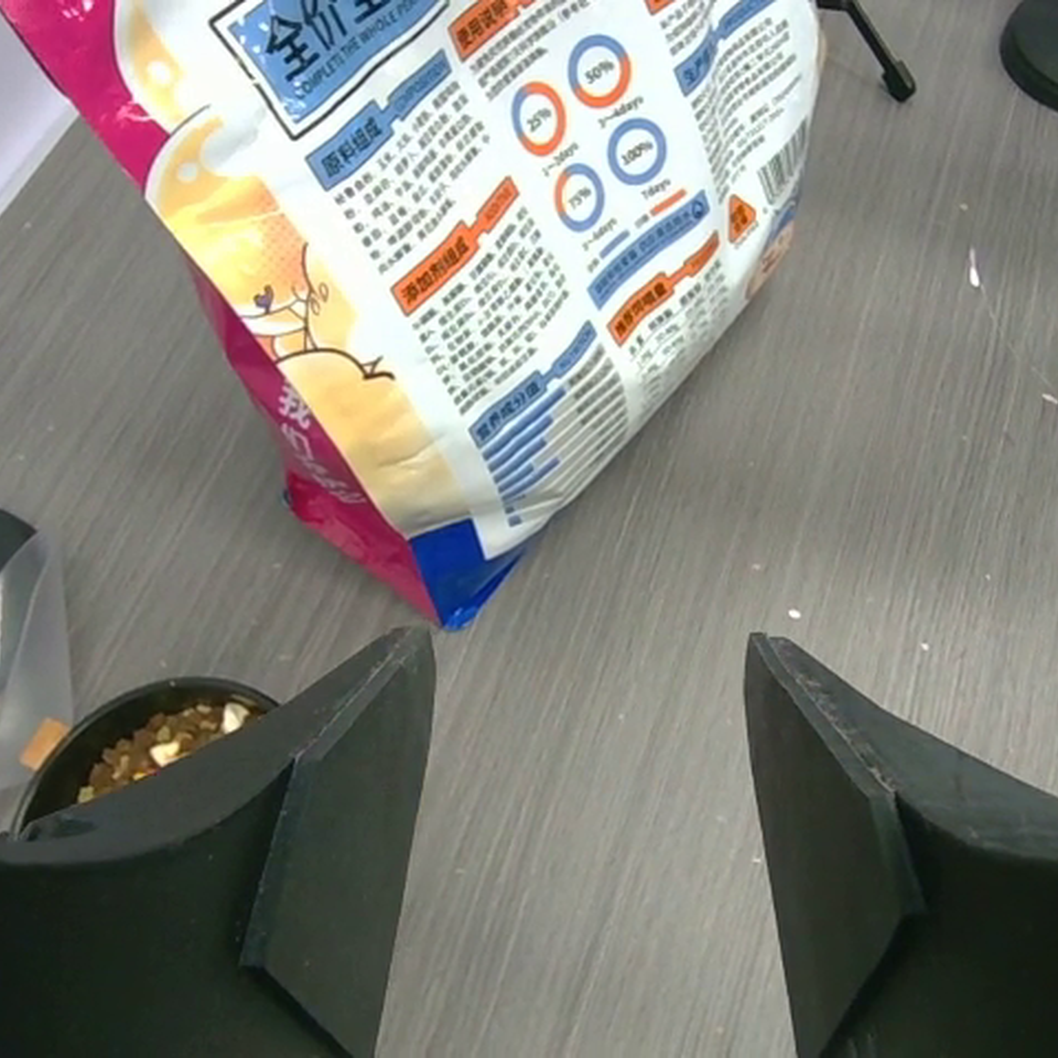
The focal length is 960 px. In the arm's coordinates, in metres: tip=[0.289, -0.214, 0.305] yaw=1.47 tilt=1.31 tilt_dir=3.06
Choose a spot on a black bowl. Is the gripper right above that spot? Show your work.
Black bowl: pixel (157, 699)
Spot straight below the gripper: (629, 861)
Offset right in the image ≈ -0.196 m
Offset up in the image ≈ 0.060 m
Image right, in the arm's axes = (cos(yaw), sin(yaw)) = (cos(1.47), sin(1.47)) = (0.101, 0.995)
Image up, in the arm's axes = (-sin(yaw), cos(yaw)) = (-0.995, 0.101)
Move = offset right · image right + offset up · image up = -0.196 · (0.101, 0.995) + 0.060 · (-0.995, 0.101) = (-0.079, -0.189) m
Target = tip + move = (0.289, -0.214) + (-0.079, -0.189) = (0.210, -0.403) m
Distance to move = √((-0.079)² + (-0.189)²) = 0.205 m
Lined up (within 0.02 m)? 0.205 ≥ 0.02, so no
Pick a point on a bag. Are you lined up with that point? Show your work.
Bag: pixel (468, 186)
Spot straight below the gripper: (629, 861)
Offset right in the image ≈ -0.046 m
Offset up in the image ≈ 0.192 m
Image right, in the arm's axes = (cos(yaw), sin(yaw)) = (cos(1.47), sin(1.47)) = (0.101, 0.995)
Image up, in the arm's axes = (-sin(yaw), cos(yaw)) = (-0.995, 0.101)
Move = offset right · image right + offset up · image up = -0.046 · (0.101, 0.995) + 0.192 · (-0.995, 0.101) = (-0.196, -0.026) m
Target = tip + move = (0.289, -0.214) + (-0.196, -0.026) = (0.093, -0.240) m
Distance to move = √((-0.196)² + (-0.026)²) = 0.198 m
Lined up (within 0.02 m)? 0.198 ≥ 0.02, so no
